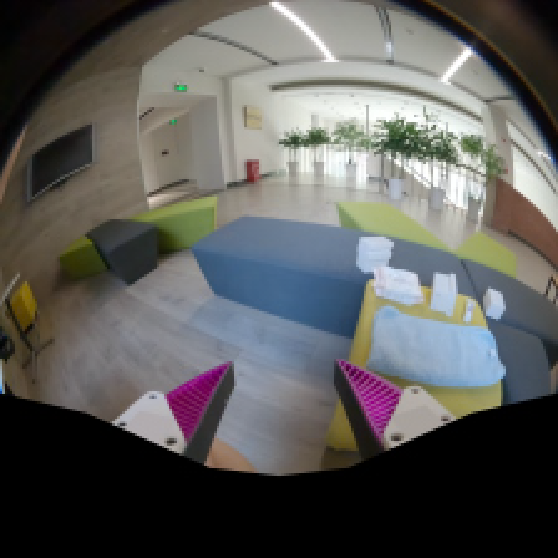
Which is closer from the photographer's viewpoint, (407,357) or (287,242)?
(407,357)

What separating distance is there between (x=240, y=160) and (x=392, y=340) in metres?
5.424

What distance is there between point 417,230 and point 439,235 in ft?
4.994

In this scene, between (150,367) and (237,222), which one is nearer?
(150,367)

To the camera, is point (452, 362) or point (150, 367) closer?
point (452, 362)

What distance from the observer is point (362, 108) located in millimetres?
4975

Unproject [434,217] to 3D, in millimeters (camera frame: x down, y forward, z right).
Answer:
(-945, 2653, 2421)

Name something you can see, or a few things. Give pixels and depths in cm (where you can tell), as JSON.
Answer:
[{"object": "dark screen", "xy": [61, 163]}, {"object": "yellow table", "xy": [345, 429], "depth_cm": 43.8}, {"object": "towel", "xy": [439, 345], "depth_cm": 35.9}]

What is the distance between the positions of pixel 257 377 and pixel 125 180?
3283 millimetres

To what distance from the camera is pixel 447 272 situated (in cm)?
71.4

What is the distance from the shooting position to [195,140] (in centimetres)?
438.6

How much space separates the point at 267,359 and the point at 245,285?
1.212 feet

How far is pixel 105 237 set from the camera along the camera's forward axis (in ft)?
4.763

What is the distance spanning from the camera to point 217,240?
3.428 feet

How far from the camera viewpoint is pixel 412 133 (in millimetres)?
2646

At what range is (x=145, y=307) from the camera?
1.208m

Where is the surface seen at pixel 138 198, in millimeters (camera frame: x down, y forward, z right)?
(-1240, 2659, -2173)

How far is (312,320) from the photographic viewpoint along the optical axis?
3.242ft
